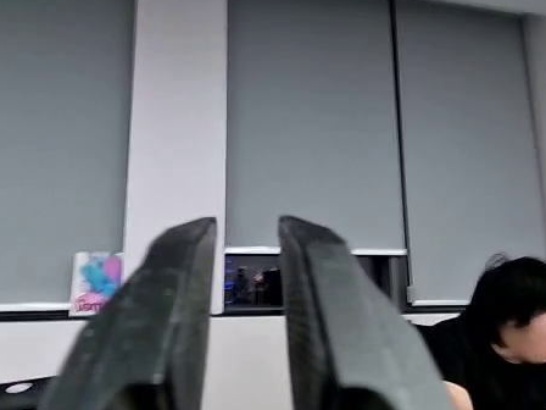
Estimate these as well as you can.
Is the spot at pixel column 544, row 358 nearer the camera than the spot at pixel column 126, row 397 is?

No

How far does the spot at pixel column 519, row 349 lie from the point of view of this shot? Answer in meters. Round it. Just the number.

0.95

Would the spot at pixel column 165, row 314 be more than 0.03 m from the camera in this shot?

Yes

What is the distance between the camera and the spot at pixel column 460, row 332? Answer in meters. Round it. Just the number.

1.01

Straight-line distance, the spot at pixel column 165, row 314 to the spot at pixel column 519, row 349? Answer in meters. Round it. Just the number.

1.13

